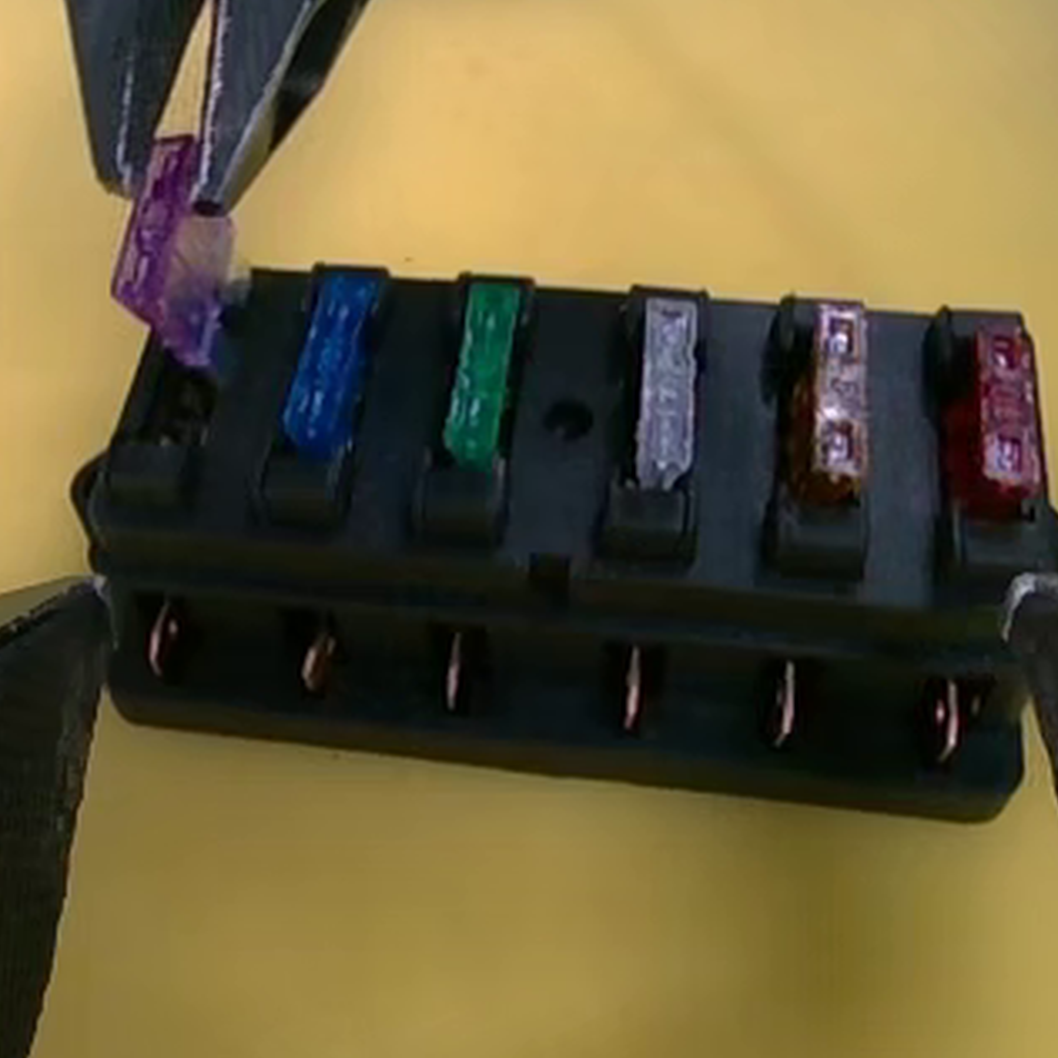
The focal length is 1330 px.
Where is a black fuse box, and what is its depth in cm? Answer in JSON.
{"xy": [554, 611], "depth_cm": 12.3}
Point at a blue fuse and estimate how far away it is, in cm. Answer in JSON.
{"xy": [333, 359], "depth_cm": 12.8}
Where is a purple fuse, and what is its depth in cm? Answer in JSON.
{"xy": [175, 252], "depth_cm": 12.0}
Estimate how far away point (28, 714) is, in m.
0.084
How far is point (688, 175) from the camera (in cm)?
18.4
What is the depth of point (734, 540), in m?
0.120
